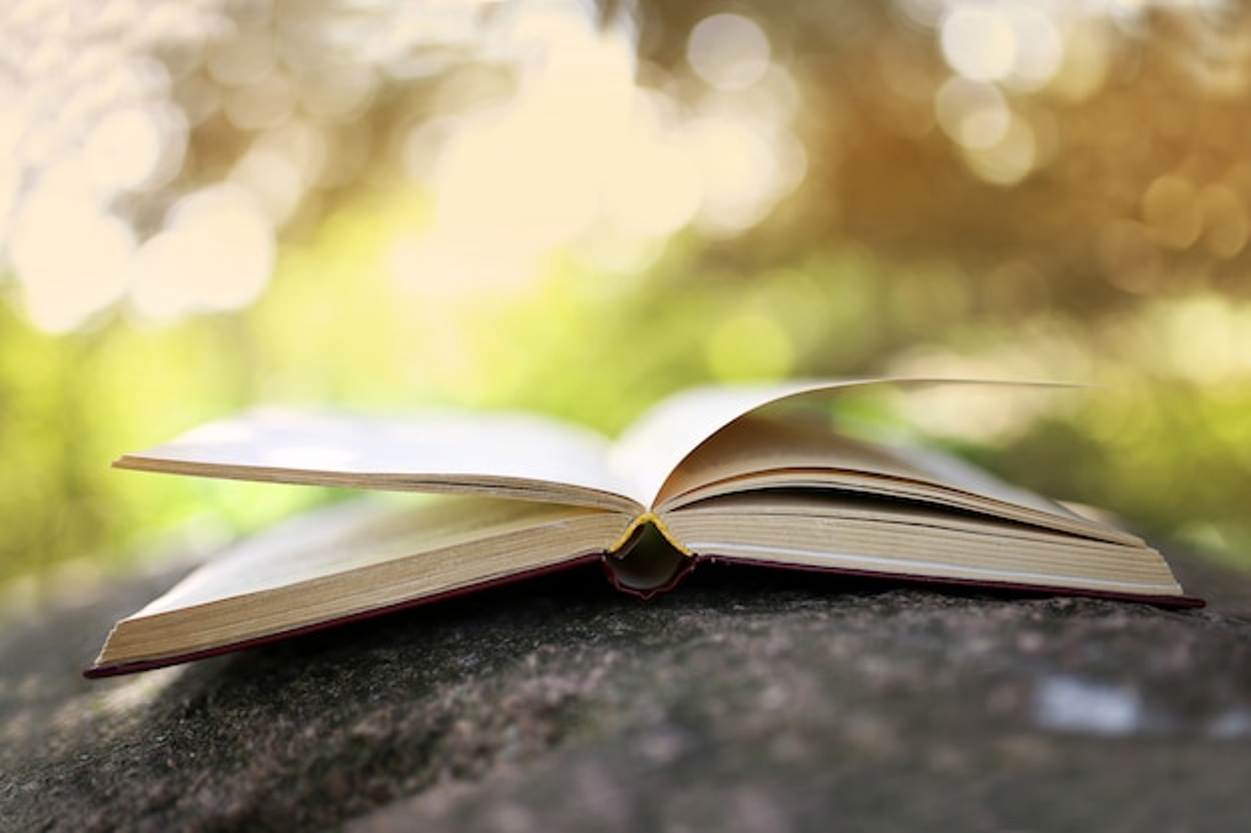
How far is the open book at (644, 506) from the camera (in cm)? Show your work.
Endpoints: (90, 667), (1191, 597)
Actual size ≈ 28.8 cm
Apparent size = √((1191 - 90)² + (667 - 597)²) = 1103 px
Focal length ≈ 1550 px
Distance = focal length × actual size / apparent size = 1550 × 28.8 / 1103 = 40.5 cm
